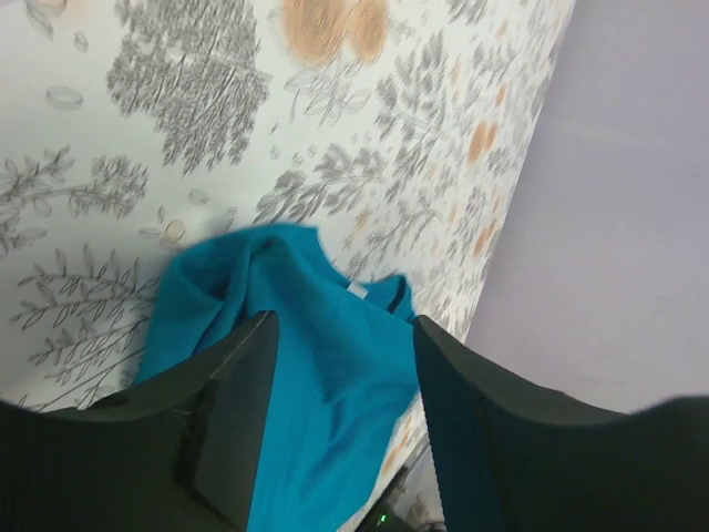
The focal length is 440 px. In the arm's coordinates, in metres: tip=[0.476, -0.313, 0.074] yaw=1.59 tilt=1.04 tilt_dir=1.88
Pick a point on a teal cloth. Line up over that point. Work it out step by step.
Teal cloth: at (346, 382)
Spot straight below the gripper: (248, 282)
Gap right in the image ≈ 0.053 m
Gap up in the image ≈ -0.108 m
Image right, in the arm's axes = (cos(yaw), sin(yaw)) = (cos(1.59), sin(1.59)) = (-0.019, 1.000)
Image up, in the arm's axes = (-sin(yaw), cos(yaw)) = (-1.000, -0.019)
Move = gap right × image right + gap up × image up = 0.053 × (-0.019, 1.000) + (-0.108) × (-1.000, -0.019) = (0.107, 0.055) m
Goal = tip + move = (0.476, -0.313) + (0.107, 0.055) = (0.583, -0.258) m
Length of the move = √(0.107² + 0.055²) = 0.120 m
Lined up before the move (within 0.02 m)? 0.120 ≥ 0.02, so no
